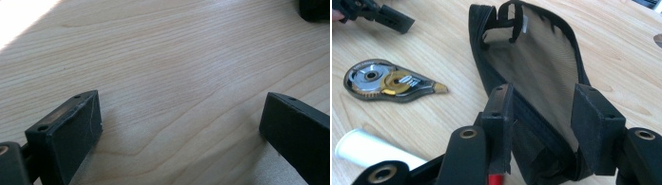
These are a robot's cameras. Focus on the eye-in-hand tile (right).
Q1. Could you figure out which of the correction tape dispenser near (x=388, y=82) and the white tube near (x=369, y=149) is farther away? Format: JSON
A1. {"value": "correction tape dispenser"}

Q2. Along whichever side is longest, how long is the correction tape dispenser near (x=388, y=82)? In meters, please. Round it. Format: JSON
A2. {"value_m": 0.10}

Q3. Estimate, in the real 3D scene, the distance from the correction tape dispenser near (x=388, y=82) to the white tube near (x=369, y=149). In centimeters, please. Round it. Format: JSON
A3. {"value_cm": 8}

